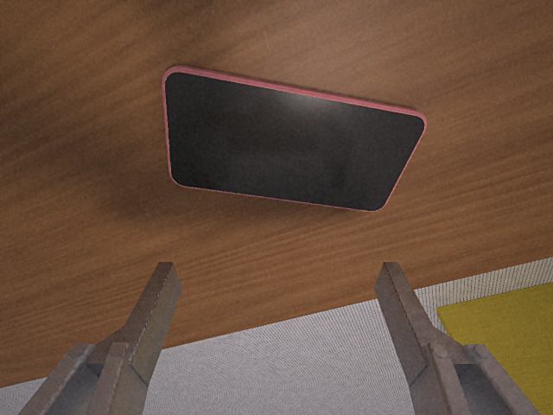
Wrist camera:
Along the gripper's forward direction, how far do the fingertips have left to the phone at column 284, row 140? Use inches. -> About 2.0 inches.
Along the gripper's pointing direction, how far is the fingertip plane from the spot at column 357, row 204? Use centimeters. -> 5.3 centimeters or so.
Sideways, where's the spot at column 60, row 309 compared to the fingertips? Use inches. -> Roughly 8.4 inches left.
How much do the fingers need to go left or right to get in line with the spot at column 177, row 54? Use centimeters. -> Looks like 5.0 centimeters left.
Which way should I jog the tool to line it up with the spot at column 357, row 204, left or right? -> The spot at column 357, row 204? right.
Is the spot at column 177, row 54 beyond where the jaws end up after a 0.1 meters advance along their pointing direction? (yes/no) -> No
